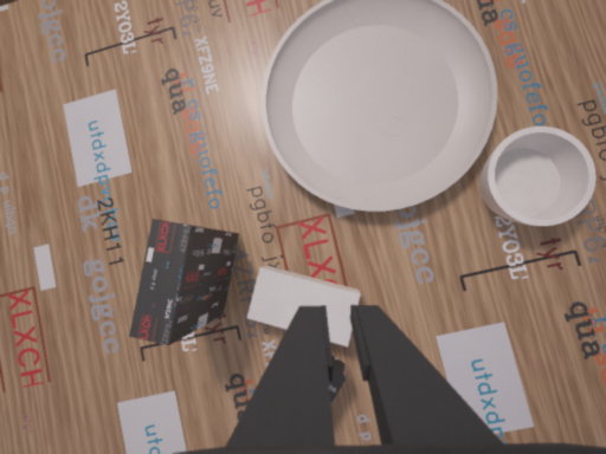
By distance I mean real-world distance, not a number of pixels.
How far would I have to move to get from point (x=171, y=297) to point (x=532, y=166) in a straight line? 32 centimetres
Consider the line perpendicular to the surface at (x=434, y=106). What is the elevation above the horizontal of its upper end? 90 deg
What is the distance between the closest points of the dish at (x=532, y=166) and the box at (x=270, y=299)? 13 centimetres
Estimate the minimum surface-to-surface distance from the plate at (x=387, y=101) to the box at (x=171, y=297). 7 centimetres
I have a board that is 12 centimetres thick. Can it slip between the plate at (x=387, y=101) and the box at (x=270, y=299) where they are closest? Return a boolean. false
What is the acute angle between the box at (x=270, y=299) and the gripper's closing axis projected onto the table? 15 deg
